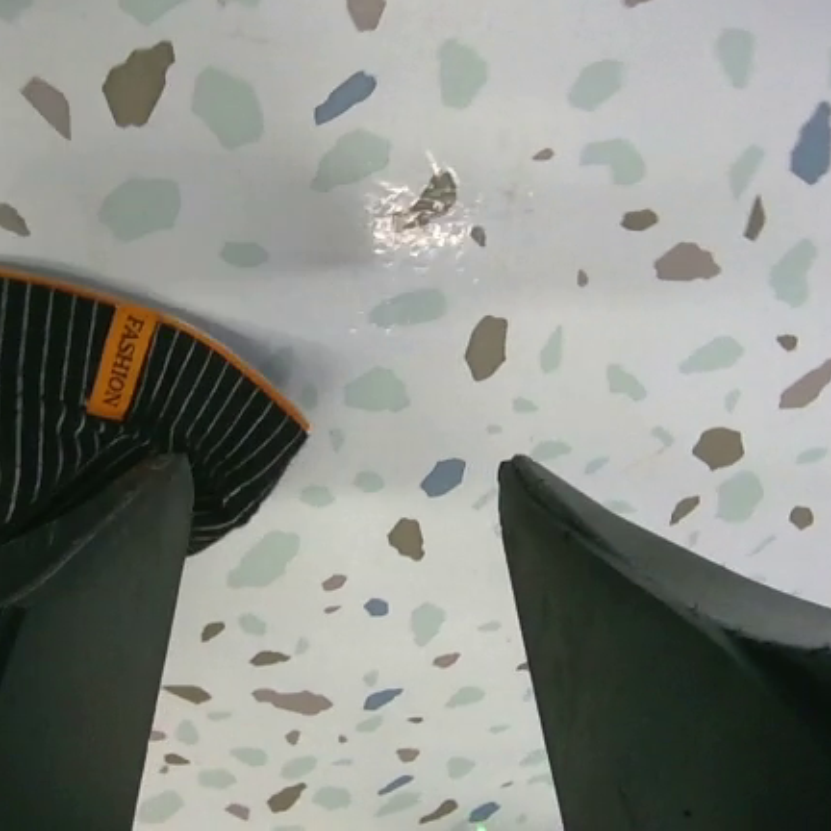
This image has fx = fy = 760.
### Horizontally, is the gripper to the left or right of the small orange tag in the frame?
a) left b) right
b

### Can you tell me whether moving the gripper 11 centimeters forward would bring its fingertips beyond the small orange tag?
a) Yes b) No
a

